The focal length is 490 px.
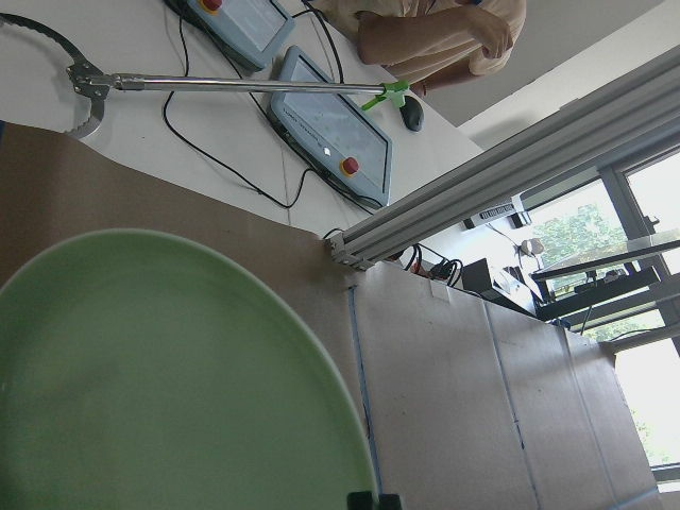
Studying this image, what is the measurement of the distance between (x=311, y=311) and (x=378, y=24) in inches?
35.45

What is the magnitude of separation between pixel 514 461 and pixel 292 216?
52.3 cm

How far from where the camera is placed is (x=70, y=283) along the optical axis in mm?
202

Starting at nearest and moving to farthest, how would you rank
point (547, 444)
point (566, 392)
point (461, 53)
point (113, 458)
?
point (113, 458) < point (547, 444) < point (566, 392) < point (461, 53)

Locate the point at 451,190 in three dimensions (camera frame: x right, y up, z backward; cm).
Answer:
(12.5, 7.5, -55.4)

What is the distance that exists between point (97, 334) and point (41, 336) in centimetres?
2.2

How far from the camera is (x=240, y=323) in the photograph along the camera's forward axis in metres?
0.20

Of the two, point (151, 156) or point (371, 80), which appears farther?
point (371, 80)

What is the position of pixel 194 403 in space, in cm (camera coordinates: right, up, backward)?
(-5.8, -5.9, -19.8)

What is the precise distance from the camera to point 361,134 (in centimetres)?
99.2

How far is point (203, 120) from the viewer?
0.69 m

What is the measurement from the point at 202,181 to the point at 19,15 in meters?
0.26

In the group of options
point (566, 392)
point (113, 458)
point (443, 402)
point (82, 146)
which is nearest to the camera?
point (113, 458)

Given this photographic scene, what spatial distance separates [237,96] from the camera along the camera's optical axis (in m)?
0.77

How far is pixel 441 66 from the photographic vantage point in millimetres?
1410

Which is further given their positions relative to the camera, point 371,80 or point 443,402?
point 371,80

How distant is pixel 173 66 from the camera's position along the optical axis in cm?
68.7

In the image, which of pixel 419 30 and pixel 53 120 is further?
pixel 419 30

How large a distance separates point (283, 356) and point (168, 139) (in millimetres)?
514

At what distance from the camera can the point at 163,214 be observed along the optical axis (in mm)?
450

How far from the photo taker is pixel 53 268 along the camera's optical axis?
7.76 inches

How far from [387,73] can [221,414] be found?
1.25m

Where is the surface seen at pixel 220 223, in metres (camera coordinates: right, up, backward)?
(-0.121, 0.034, -0.501)
